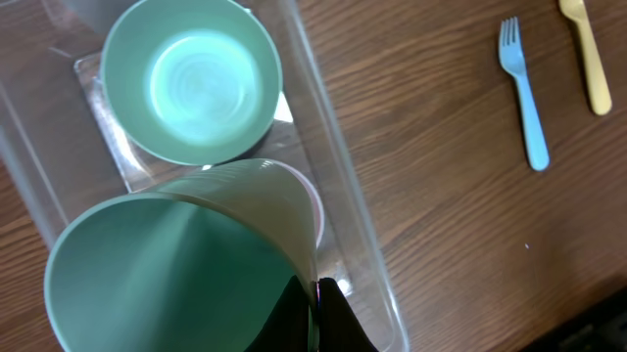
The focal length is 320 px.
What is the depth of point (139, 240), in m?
0.122
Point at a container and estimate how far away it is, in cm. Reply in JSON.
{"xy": [76, 164], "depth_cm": 27.0}
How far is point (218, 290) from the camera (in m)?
0.145
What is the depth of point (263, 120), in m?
0.246
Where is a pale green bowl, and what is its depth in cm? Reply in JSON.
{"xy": [192, 79], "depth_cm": 26.0}
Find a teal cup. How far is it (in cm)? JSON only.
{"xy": [174, 303], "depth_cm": 12.8}
